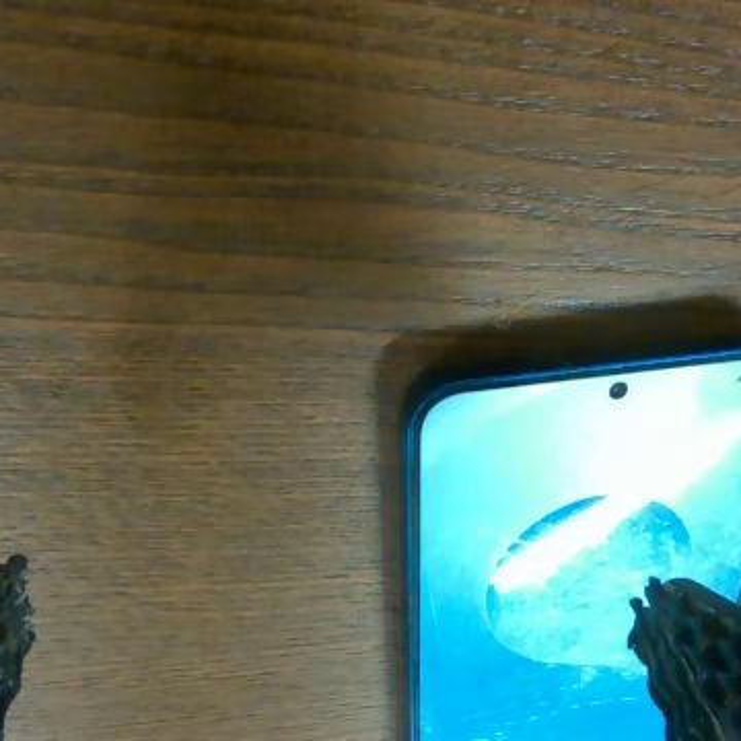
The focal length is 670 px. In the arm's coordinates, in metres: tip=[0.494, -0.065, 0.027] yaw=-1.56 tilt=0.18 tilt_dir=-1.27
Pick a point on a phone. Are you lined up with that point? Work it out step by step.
Phone: pixel (595, 474)
Going straight down, the gripper lands at: (312, 481)
Gap right in the picture ≈ 0.052 m
Gap up in the picture ≈ 0.002 m
Picture right, in the arm's axes = (cos(yaw), sin(yaw)) = (cos(-1.56), sin(-1.56)) = (0.011, -1.000)
Picture up, in the arm's axes = (-sin(yaw), cos(yaw)) = (1.000, 0.011)
Move = gap right · picture right + gap up · picture up = 0.052 · (0.011, -1.000) + 0.002 · (1.000, 0.011) = (0.003, -0.052) m
Target = tip + move = (0.494, -0.065) + (0.003, -0.052) = (0.497, -0.117) m
Length of the move = √(0.003² + (-0.052)²) = 0.052 m
Lined up (within 0.02 m)? 0.052 ≥ 0.02, so no
